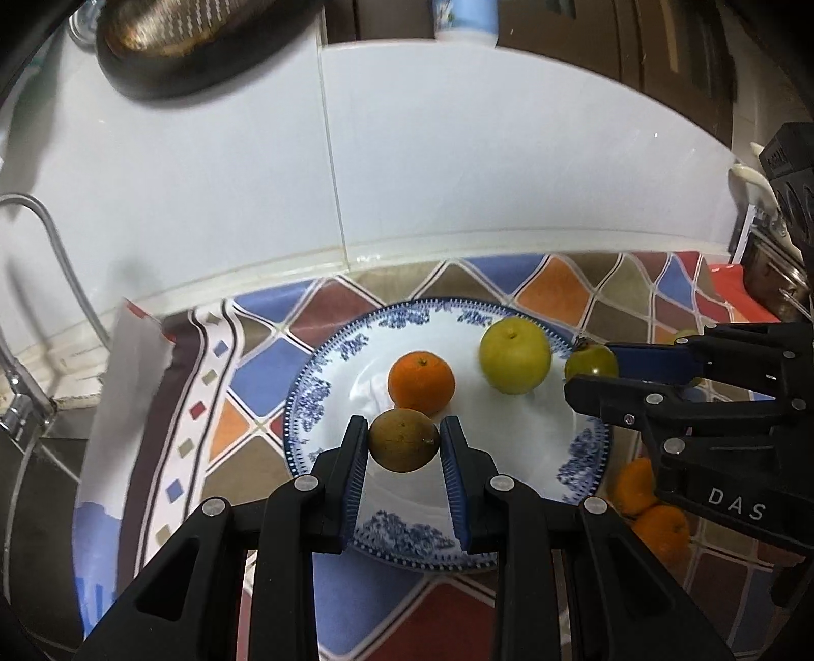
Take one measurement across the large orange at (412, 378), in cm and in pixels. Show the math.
Physical size ≈ 4.2 cm
Opposite edges: (389, 372), (454, 391)
Apparent size = √((454 - 389)² + (391 - 372)²) = 68 px
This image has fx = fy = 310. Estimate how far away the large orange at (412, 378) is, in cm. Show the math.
Depth = focal length · physical size / apparent size = 310 · 4.2 / 68 = 19.1 cm
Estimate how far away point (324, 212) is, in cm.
24.8
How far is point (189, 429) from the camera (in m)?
0.198
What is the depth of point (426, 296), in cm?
27.8
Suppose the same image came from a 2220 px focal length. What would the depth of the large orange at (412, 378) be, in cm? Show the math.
Depth = focal length · physical size / apparent size = 2220 · 4.2 / 68 = 137.1 cm
